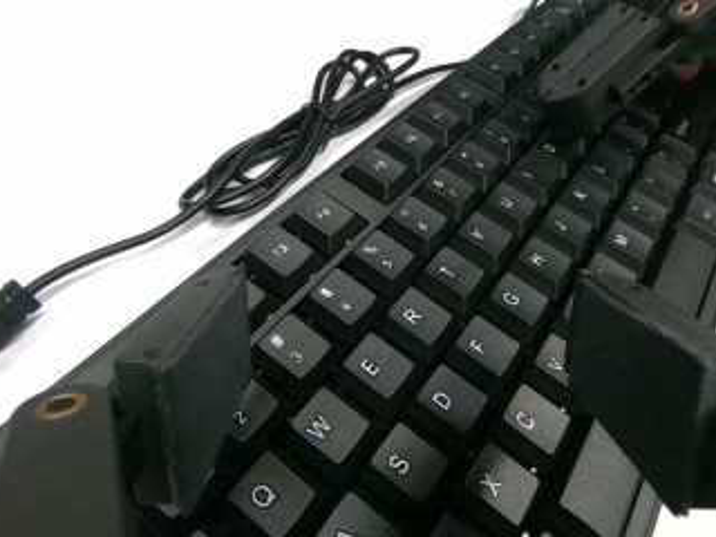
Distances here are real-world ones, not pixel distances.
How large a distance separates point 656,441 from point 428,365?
6.1 centimetres

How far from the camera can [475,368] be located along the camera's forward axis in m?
0.125

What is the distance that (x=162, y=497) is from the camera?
0.066 meters

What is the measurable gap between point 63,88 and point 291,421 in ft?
0.575

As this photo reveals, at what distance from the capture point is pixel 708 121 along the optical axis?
8.24 inches

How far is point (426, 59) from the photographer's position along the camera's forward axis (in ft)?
0.803

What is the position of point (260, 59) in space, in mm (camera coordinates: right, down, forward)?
(-46, -99, 231)

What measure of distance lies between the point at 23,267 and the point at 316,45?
0.167 meters

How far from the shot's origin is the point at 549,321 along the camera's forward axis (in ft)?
0.466

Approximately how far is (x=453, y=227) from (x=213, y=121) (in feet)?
0.361

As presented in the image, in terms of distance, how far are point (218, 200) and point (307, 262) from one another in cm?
4.6

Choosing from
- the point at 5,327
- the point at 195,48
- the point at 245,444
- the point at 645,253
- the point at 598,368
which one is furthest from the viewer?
the point at 195,48

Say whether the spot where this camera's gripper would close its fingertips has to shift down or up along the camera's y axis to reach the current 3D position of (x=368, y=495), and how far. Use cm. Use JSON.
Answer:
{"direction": "down", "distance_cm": 4.2}

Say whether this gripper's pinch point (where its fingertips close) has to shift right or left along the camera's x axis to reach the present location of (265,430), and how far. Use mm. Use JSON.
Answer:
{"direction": "left", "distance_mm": 33}

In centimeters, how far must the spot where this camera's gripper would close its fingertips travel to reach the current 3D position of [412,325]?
1.7

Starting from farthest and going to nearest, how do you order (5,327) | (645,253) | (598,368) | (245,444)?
(645,253) > (5,327) > (245,444) > (598,368)

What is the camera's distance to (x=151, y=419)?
0.208 feet

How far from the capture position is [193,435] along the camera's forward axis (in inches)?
2.74

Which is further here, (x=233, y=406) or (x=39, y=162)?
(x=39, y=162)

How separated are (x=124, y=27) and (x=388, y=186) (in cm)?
16.9

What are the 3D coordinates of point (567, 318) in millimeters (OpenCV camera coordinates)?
(60, 14, 137)

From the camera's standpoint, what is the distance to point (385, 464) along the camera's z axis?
4.23 inches

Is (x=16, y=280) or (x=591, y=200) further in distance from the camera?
(x=591, y=200)

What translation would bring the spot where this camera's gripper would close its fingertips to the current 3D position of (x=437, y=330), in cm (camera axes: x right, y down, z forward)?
(0.9, 0.9, 1.6)

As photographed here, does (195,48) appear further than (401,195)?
Yes

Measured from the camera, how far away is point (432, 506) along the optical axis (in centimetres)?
10.6

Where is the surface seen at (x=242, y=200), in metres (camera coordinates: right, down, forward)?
(-0.040, -0.024, 0.172)
